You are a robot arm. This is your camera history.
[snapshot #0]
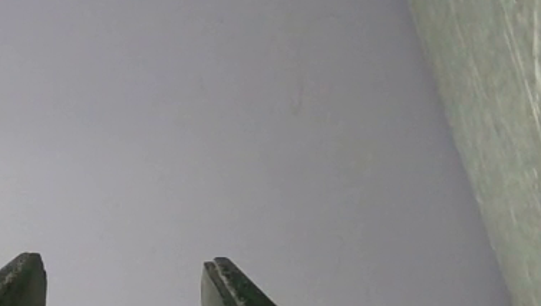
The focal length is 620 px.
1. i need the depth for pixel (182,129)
The camera depth at pixel (182,129) is 79.9 cm.
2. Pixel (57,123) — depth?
The depth of pixel (57,123) is 82.6 cm.
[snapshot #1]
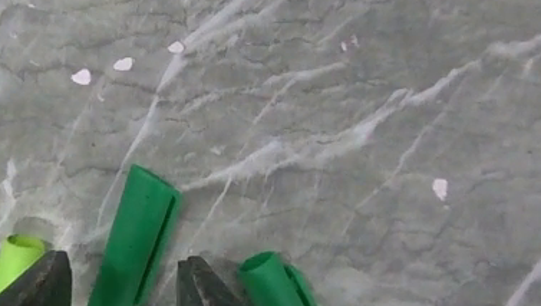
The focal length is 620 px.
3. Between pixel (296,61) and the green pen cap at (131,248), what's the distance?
distance from pixel (296,61) to the green pen cap at (131,248) is roughly 6.1 cm
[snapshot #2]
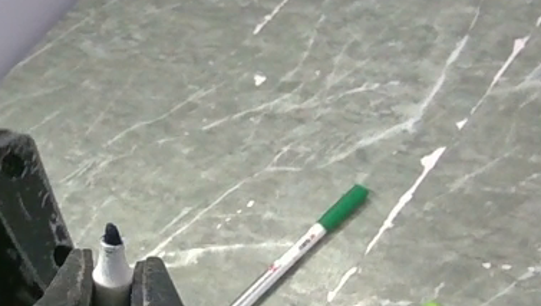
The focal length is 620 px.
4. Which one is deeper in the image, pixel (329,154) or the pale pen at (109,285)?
Comparing how far the pale pen at (109,285) and pixel (329,154) are from the camera, the farther is pixel (329,154).
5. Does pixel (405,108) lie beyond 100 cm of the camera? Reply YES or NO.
NO.
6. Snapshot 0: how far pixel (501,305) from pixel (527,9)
Straight-line distance, pixel (501,305) to pixel (527,9): 49.2 cm.
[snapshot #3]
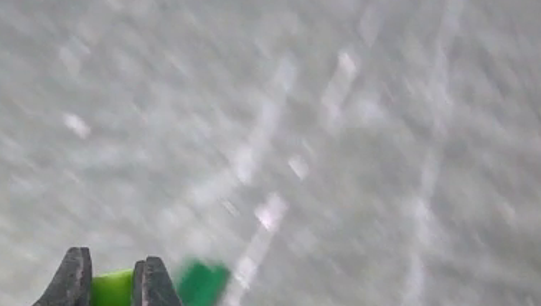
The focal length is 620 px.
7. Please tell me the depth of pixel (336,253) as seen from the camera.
In camera coordinates, pixel (336,253) has a depth of 38.1 cm.
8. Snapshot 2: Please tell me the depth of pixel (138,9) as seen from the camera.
As far as I can tell, pixel (138,9) is 72.1 cm from the camera.
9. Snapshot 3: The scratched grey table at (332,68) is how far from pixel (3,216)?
The Euclidean distance from pixel (3,216) to the scratched grey table at (332,68) measures 26.6 cm.
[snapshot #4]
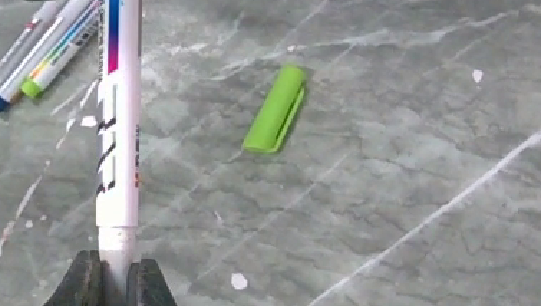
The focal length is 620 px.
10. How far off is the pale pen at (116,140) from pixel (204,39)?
The vector from pixel (204,39) to the pale pen at (116,140) has a length of 17.7 cm.
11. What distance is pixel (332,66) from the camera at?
Pixel (332,66) lies at roughly 29.4 cm from the camera.
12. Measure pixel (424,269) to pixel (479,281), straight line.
The straight-line distance between pixel (424,269) and pixel (479,281) is 2.0 cm.
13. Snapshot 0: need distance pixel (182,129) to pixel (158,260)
From pixel (182,129) to pixel (158,260) it is 17.3 cm.
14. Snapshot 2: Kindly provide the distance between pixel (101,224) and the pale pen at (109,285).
The distance from pixel (101,224) to the pale pen at (109,285) is 43.5 cm.
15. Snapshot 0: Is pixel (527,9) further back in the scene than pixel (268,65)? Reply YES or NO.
NO.
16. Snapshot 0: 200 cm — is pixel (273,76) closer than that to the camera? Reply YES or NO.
YES.
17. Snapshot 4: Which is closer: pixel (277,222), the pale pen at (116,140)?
Between pixel (277,222) and the pale pen at (116,140), the lens is nearest to the pale pen at (116,140).
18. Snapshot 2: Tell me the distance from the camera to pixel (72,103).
Pixel (72,103) is at a depth of 65.2 cm.
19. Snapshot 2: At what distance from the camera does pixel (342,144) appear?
From the lens, pixel (342,144) is about 51.4 cm away.
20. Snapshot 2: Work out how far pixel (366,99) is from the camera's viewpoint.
The distance between the lens and pixel (366,99) is 53.6 cm.
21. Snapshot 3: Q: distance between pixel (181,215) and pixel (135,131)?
The 3D distance between pixel (181,215) and pixel (135,131) comes to 8.3 cm.
